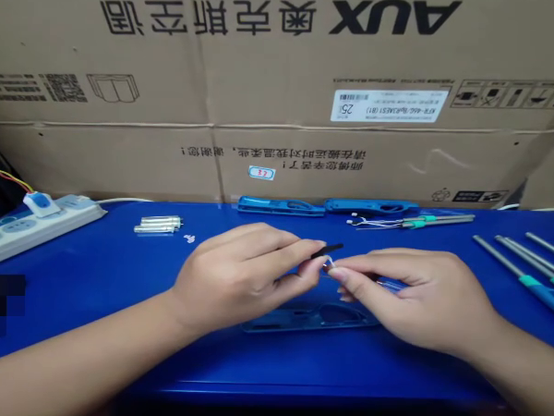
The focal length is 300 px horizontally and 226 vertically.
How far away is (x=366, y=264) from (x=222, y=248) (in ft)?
0.345

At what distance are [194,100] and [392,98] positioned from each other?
0.856 ft

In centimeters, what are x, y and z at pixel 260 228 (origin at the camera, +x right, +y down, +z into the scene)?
(-1.3, 2.0, 21.1)

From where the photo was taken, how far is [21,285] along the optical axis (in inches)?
13.38

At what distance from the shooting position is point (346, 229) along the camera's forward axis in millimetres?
466

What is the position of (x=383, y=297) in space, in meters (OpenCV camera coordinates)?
(0.075, 0.084, 0.200)

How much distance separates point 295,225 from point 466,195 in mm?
313

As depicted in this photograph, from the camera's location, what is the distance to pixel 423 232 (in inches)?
18.07

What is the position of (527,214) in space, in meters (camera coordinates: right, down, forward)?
(0.447, 0.018, 0.541)

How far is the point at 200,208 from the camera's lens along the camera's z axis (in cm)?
55.4

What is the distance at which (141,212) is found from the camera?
51.3cm

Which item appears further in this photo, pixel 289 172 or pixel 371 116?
pixel 289 172

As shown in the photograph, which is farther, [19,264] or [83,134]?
[83,134]

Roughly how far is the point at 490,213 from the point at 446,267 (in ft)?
1.457

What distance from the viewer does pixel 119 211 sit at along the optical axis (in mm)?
510

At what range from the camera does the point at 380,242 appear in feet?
1.438

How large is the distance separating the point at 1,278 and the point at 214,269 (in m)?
0.327

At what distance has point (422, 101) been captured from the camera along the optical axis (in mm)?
425

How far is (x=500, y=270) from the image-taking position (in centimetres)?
37.8

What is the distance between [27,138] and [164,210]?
23.9cm
